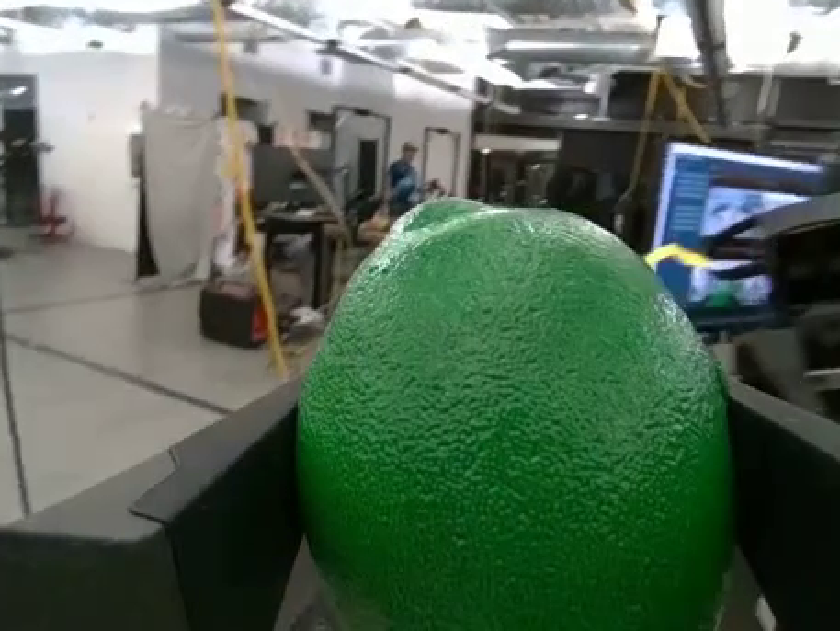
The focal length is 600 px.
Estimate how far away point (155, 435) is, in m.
2.881
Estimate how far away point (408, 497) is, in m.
0.076
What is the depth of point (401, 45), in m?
5.224
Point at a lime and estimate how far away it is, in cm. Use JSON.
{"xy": [515, 427], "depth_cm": 7.6}
